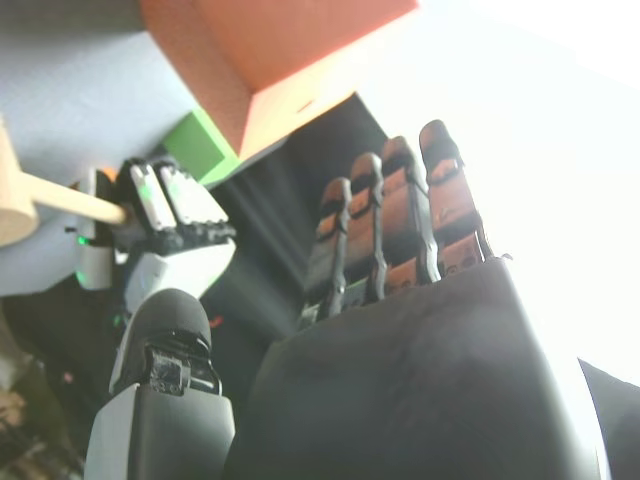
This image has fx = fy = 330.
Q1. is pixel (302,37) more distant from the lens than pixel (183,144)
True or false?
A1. False.

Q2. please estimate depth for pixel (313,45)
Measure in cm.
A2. Looking through the camera, pixel (313,45) is about 14.7 centimetres away.

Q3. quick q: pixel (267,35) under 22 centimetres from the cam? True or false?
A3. True.

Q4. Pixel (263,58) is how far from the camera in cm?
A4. From where the picture was taken, pixel (263,58) is about 13.8 centimetres away.

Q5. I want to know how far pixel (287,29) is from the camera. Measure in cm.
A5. Seen from the camera, pixel (287,29) lies at a depth of 14.3 centimetres.

